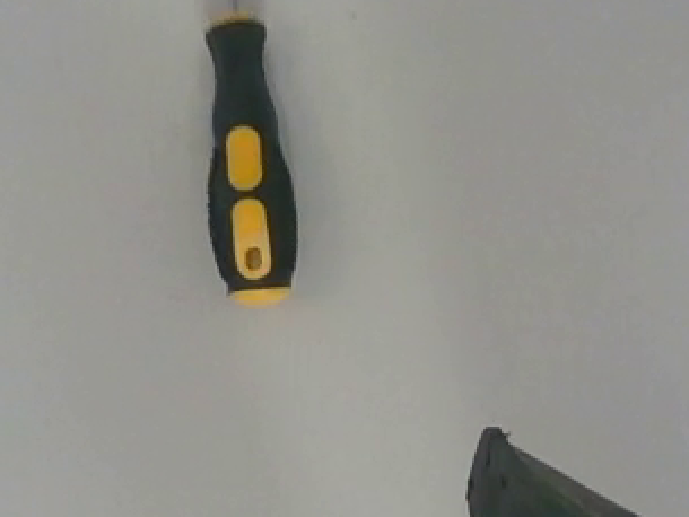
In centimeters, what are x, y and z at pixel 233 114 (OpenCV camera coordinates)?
(-3.3, -4.2, 28.7)

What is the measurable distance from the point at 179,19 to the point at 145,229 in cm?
6.4

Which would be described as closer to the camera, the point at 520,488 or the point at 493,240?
the point at 520,488

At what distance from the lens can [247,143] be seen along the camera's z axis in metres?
0.283

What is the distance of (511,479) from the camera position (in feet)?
0.430

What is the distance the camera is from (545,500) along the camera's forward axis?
11.9 cm

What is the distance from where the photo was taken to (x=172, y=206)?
299 mm

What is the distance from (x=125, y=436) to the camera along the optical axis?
0.298 metres

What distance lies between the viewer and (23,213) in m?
0.298

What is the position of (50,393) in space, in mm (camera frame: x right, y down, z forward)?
(-94, 43, 298)

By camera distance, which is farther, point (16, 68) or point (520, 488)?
point (16, 68)

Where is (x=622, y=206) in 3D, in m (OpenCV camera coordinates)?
(0.079, -0.014, 0.300)

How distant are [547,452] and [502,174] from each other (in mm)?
84

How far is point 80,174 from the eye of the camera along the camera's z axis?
298 mm

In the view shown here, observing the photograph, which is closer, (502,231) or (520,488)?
(520,488)

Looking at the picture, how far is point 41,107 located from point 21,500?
0.125m

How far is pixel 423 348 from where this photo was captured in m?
0.300

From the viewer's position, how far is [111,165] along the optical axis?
29.8 cm

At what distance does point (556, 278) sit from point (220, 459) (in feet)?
0.377

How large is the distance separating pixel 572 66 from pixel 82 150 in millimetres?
148

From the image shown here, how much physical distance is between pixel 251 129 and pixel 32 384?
0.347 feet
